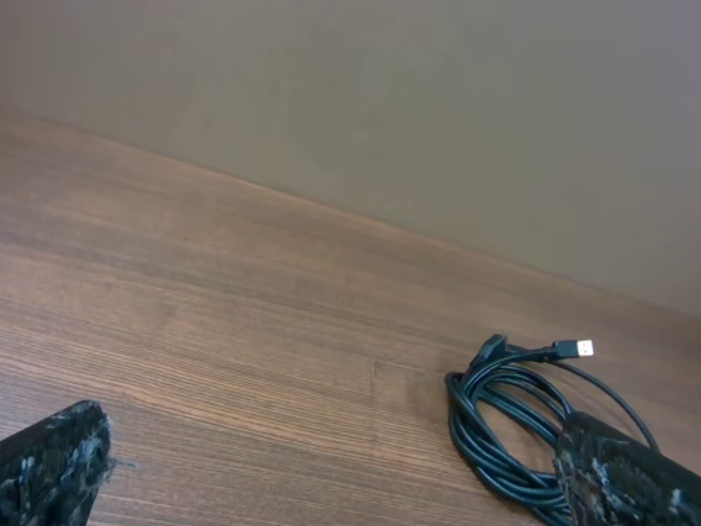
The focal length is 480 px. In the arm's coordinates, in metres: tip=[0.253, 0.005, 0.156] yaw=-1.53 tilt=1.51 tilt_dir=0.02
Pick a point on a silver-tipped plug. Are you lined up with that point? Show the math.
Silver-tipped plug: pixel (583, 349)
Spot straight below the gripper: below the image
Gap right in the image ~ 0.253 m
Gap up in the image ~ 0.244 m
Image right, in the arm's axes = (cos(yaw), sin(yaw)) = (cos(-1.53), sin(-1.53)) = (0.041, -0.999)
Image up, in the arm's axes = (-sin(yaw), cos(yaw)) = (0.999, 0.041)
Move = gap right * image right + gap up * image up = 0.253 * (0.041, -0.999) + 0.244 * (0.999, 0.041) = (0.254, -0.243) m
Target = tip + move = (0.253, 0.005) + (0.254, -0.243) = (0.507, -0.238) m
Length of the move = sqrt(0.254**2 + (-0.243)**2) = 0.352 m
Lined up (within 0.02 m)? 0.352 >= 0.02, so no
